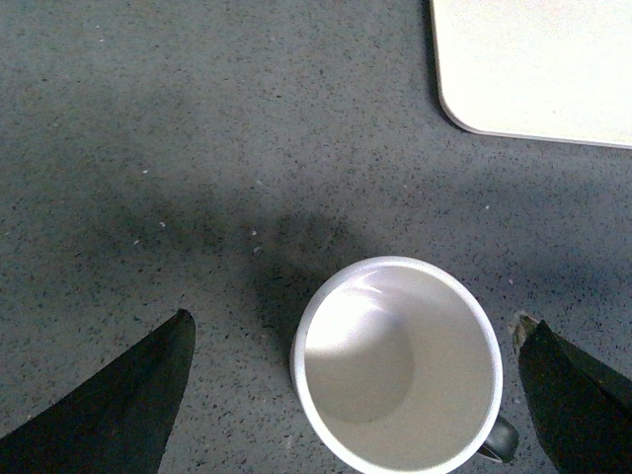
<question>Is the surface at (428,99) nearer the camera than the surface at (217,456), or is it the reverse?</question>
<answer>surface at (217,456)</answer>
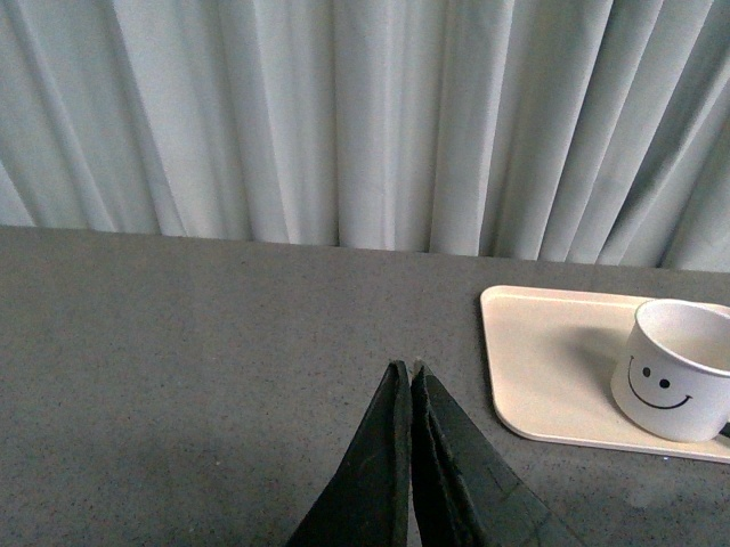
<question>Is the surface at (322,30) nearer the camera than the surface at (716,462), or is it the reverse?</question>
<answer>surface at (716,462)</answer>
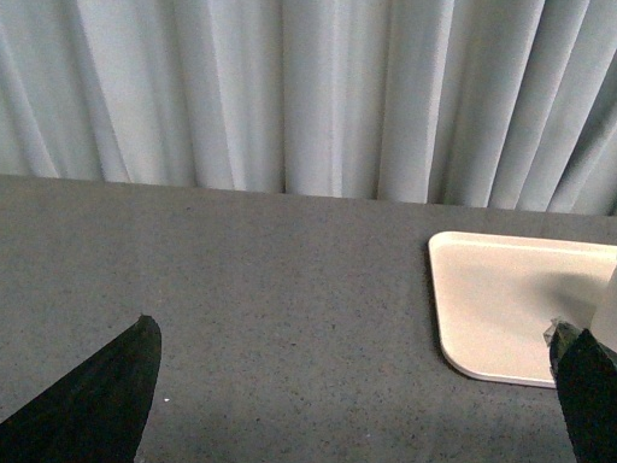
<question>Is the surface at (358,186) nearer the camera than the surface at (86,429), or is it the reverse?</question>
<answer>surface at (86,429)</answer>
